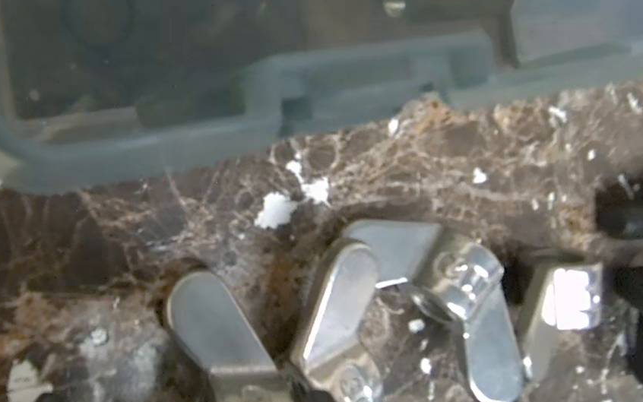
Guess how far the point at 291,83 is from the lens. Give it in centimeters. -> About 6.5 cm.
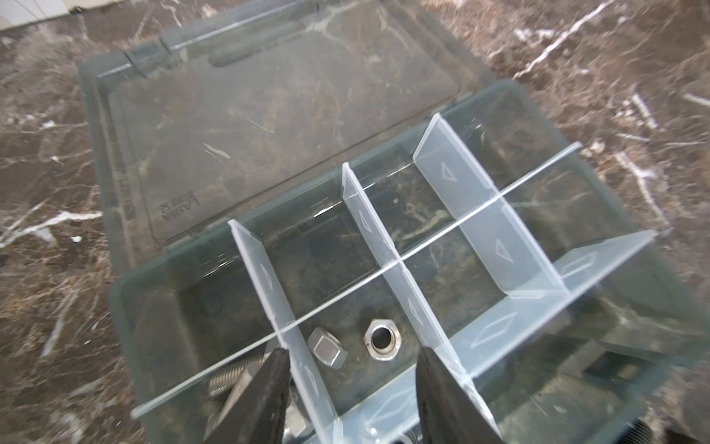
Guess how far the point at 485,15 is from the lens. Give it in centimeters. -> About 27.2 cm.
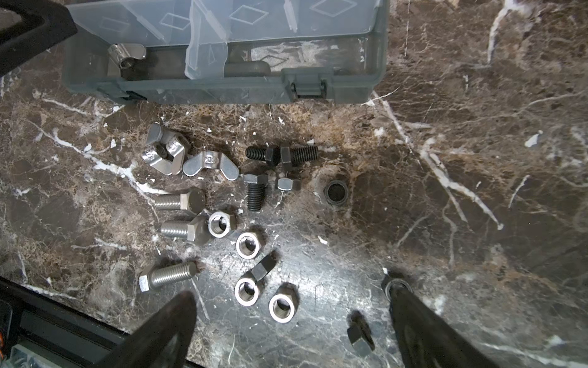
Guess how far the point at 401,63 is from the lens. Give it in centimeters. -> About 18.6 cm.
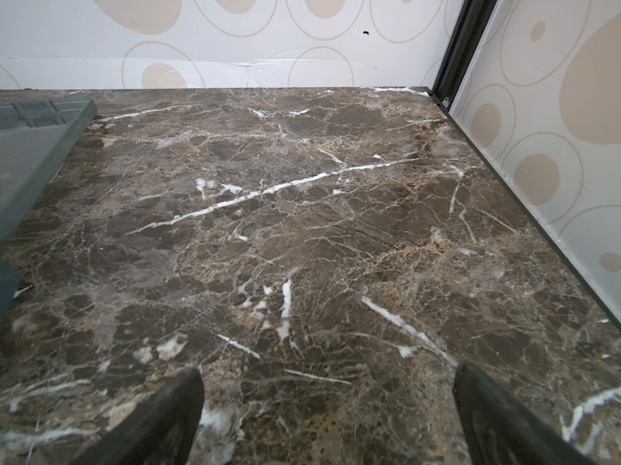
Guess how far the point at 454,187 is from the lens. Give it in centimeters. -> About 25.7 cm.
